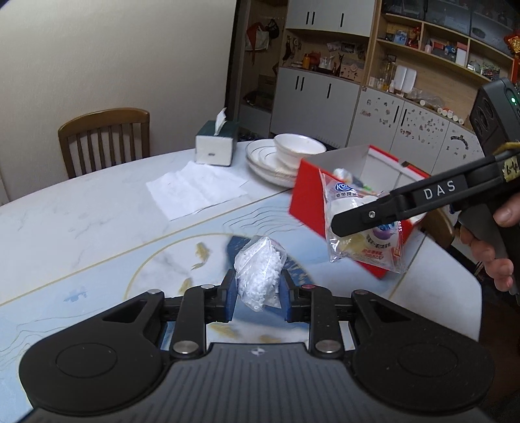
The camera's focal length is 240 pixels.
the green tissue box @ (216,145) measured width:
0.093 metres
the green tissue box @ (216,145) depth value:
0.533 metres
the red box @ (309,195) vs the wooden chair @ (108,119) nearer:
the red box
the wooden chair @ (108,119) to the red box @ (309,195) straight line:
0.987 metres
